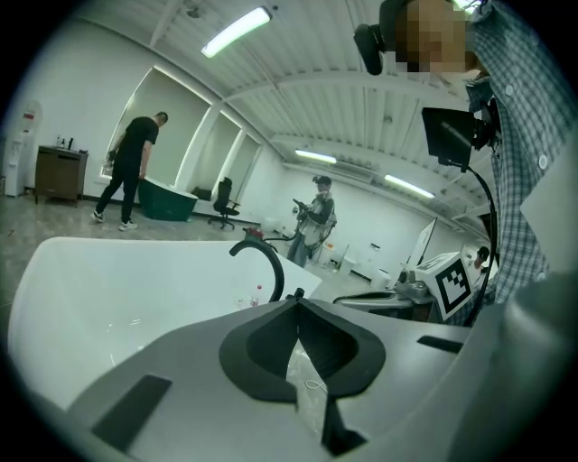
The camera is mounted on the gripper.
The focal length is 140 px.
From the lens, the spot at (321, 150) is about 3.55 meters away.
Measured from the camera, the spot at (291, 186) is 5.01 meters away.
In the real scene, the spot at (187, 234) and the spot at (403, 186) are separated by 5.39 meters, point to point.
In this image, the depth of the spot at (385, 226) is roughly 3.79 meters.
A straight line from the spot at (291, 186) to the spot at (200, 207) would be 3.20 meters long.
Looking at the spot at (200, 207) and the spot at (187, 234), the one further back is the spot at (200, 207).
Comparing the spot at (403, 186) and the spot at (239, 282), the smaller distance from the camera belongs to the spot at (239, 282).
